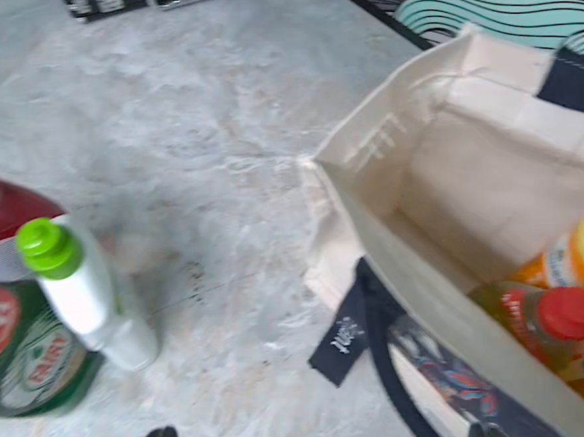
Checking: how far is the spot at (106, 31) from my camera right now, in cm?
61.1 cm
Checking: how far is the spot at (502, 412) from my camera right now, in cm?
24.5 cm
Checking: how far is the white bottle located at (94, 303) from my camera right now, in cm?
30.8 cm
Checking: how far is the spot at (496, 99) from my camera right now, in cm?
30.8 cm
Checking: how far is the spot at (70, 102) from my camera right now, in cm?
56.2 cm
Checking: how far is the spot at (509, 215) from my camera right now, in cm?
39.0 cm
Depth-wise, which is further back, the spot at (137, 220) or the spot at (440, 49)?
the spot at (137, 220)
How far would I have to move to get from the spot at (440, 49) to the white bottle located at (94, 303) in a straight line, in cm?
27.9 cm
